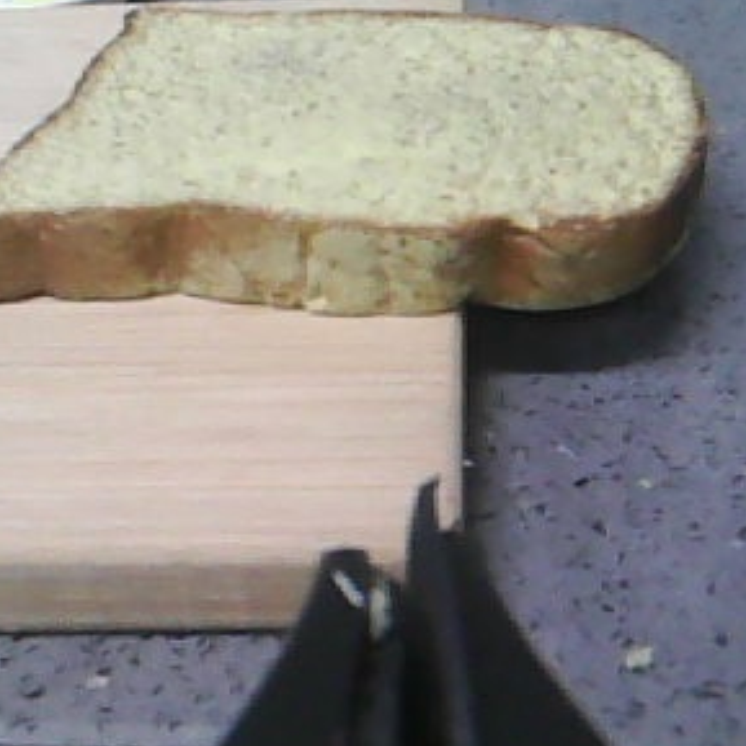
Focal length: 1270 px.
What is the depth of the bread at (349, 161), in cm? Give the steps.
Physical span ≈ 14.1 cm
Edge pixels: (11, 151), (700, 173)
Span in the image = √((700 - 11)² + (173 - 151)²) = 689 px
Depth = focal length · physical span / span in the image = 1270 · 14.1 / 689 = 26.0 cm
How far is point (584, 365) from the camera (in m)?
0.250
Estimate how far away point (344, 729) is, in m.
0.082
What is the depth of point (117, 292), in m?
0.249
